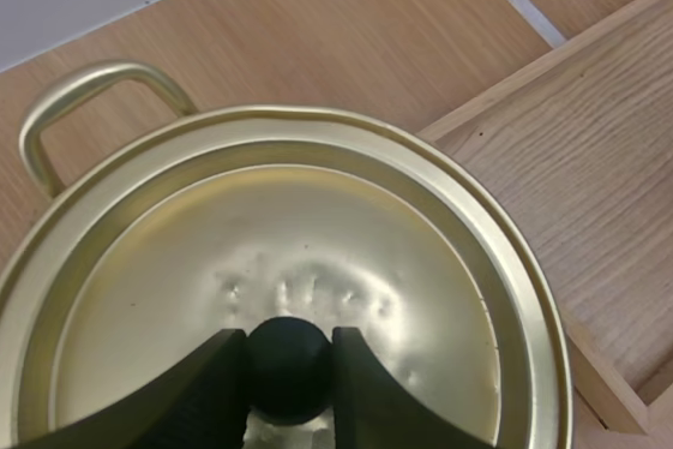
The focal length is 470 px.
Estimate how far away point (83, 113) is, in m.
0.228
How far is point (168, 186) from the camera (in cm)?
14.6
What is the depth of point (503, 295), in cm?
14.8
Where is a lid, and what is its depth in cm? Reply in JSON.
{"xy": [343, 220], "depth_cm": 15.0}
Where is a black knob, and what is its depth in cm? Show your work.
Pixel: (289, 366)
Edge pixels: (289, 317), (289, 424)
Apparent size = 424 - 317 = 107 px
Physical size ≈ 2.6 cm
Depth = focal length * physical size / apparent size = 470 * 2.6 / 107 = 11.4 cm
